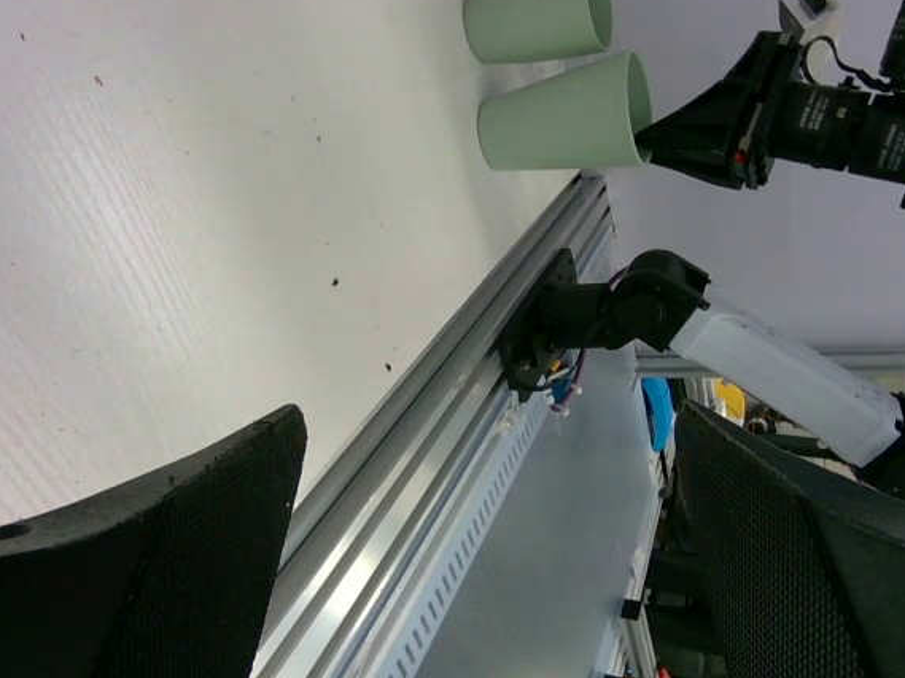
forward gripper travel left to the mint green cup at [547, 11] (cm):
39.5
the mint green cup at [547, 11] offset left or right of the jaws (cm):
4.5 right
